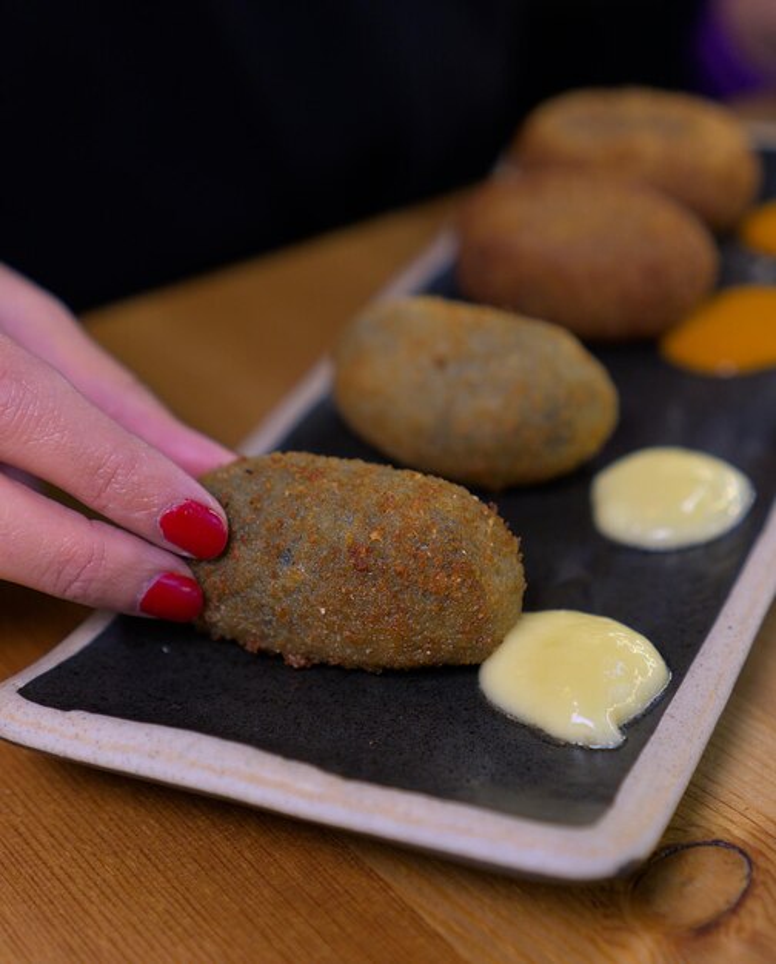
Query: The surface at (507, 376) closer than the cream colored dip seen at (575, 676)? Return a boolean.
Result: false
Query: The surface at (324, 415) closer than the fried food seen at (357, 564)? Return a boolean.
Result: false
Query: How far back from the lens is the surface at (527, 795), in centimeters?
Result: roughly 31.7 cm
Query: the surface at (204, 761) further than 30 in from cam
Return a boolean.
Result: false
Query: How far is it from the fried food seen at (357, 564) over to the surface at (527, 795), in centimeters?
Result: roughly 5.7 cm
